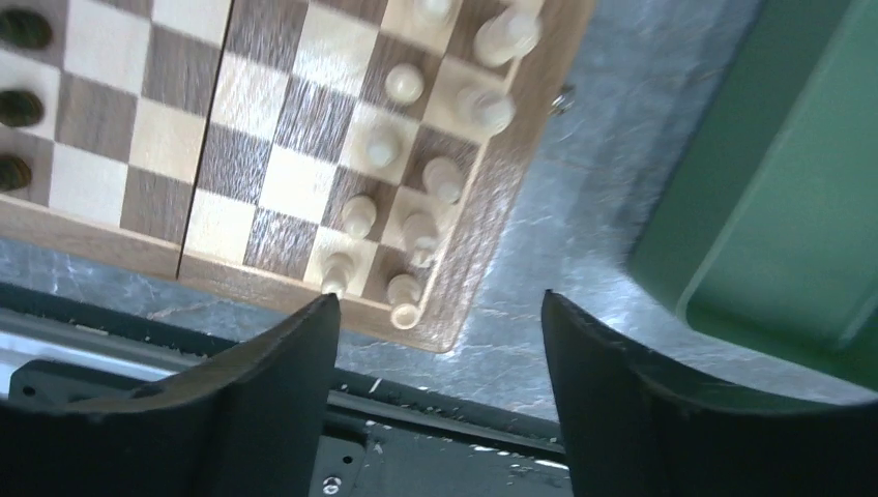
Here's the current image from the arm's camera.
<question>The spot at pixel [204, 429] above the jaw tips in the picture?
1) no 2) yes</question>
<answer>1</answer>
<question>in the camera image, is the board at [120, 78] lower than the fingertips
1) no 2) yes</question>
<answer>1</answer>
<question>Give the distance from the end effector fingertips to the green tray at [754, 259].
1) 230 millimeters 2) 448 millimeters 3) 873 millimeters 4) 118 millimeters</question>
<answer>1</answer>
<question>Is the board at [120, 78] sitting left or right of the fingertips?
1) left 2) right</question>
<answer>1</answer>
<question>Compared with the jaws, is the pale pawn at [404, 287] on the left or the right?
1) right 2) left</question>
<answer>2</answer>
